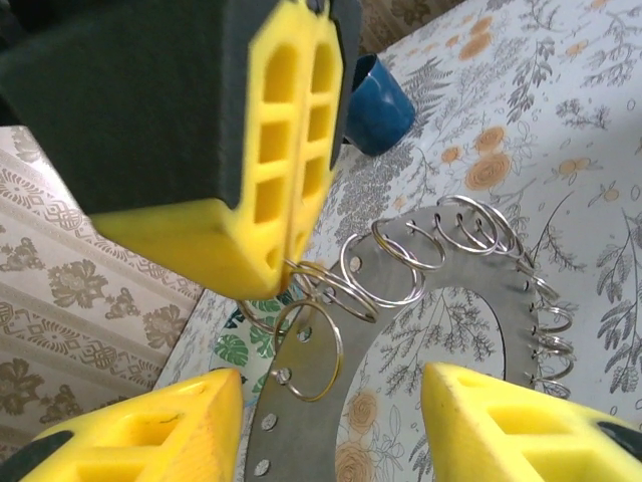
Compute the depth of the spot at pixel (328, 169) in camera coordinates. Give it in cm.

The range from the camera to the spot at pixel (328, 169) is 9.5 centimeters.

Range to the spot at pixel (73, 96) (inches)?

From where the picture was taken, the spot at pixel (73, 96) is about 2.6 inches away.

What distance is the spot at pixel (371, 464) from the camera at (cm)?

The camera sees the spot at pixel (371, 464) at a depth of 25.9 centimeters.

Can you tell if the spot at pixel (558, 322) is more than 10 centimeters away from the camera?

yep

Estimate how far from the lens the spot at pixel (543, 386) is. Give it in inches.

In this image, the depth of the spot at pixel (543, 386) is roughly 8.4 inches.

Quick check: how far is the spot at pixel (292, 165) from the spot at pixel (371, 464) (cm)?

The spot at pixel (292, 165) and the spot at pixel (371, 464) are 24.9 centimeters apart.

